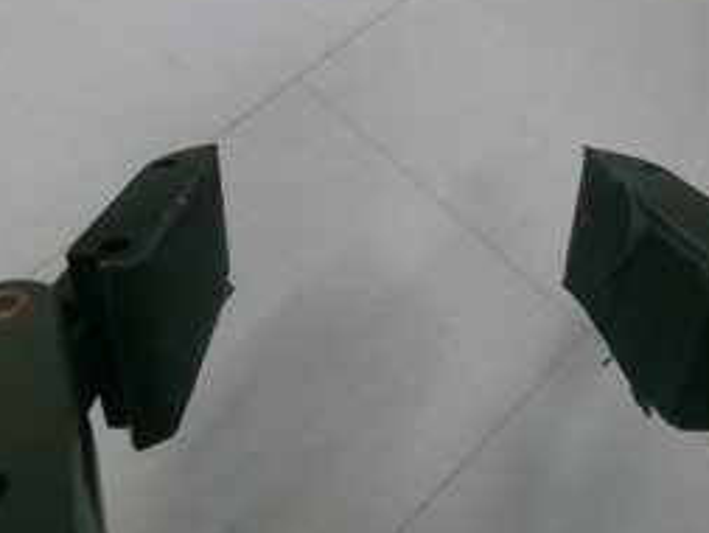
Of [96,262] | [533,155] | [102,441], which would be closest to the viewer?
[96,262]

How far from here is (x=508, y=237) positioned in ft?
0.450

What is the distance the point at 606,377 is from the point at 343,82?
0.094m

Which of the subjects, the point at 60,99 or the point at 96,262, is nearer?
the point at 96,262

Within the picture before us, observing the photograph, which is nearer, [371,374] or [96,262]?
[96,262]

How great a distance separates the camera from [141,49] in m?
0.162

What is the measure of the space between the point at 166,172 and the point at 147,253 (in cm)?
2.5

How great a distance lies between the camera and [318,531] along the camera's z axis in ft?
0.378

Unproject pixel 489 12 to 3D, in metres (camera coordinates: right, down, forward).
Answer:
(0.037, -0.069, 0.163)

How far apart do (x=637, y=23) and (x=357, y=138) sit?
0.270ft

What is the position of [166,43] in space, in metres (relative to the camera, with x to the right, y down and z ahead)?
(-0.051, -0.060, 0.163)

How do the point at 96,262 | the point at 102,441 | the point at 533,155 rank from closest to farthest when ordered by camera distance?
1. the point at 96,262
2. the point at 102,441
3. the point at 533,155

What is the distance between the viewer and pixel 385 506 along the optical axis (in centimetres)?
11.7

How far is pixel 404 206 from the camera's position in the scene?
0.463 feet

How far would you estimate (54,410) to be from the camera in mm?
61

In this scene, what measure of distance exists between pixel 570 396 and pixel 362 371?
0.042 metres

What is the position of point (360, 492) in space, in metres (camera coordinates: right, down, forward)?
(0.001, 0.043, 0.118)

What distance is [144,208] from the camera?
3.46 inches

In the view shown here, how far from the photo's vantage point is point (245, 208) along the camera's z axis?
0.142 m

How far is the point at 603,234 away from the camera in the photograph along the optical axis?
3.88 inches

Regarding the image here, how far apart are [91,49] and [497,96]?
0.357ft

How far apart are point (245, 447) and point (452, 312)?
0.051 meters

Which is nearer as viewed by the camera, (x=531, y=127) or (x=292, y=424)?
(x=292, y=424)
